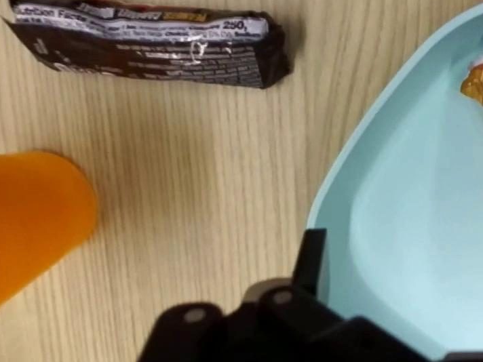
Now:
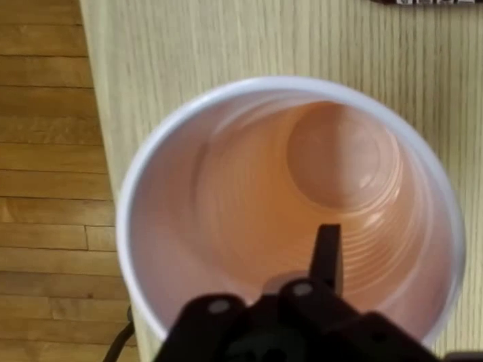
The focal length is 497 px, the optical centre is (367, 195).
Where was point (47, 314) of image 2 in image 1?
hidden
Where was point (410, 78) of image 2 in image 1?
[99, 134]
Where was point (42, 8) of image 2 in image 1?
hidden
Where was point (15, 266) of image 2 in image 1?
out of view
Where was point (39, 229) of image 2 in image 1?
hidden
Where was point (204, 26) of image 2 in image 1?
out of view
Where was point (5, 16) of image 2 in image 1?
out of view
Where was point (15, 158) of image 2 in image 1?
out of view
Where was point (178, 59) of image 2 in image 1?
out of view
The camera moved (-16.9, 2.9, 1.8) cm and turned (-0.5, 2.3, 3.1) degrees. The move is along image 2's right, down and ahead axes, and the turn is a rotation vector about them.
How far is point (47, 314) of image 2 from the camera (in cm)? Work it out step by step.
In image 1: hidden, so can't triangulate
Depth ≈ 124.0 cm
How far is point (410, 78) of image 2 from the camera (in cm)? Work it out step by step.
In image 1: (99, 134)
Lens distortion: small
Corrected for the turn = (99, 134) rotated by (0.5, -2.3, -3.1) degrees = (69, 144)
Disparity in x = 69 − 410 = -341 px
Pixels from centre = 69 − 367 = -298 px
Depth = (focal length × move right − pixels from centre × move ahead) / disparity = (497 × (-16.9) − (-298) × 1.8) / (-341) = (-8399.3 − (-536.4)) / (-341) = -7862.9 / (-341) = 23.1 cm
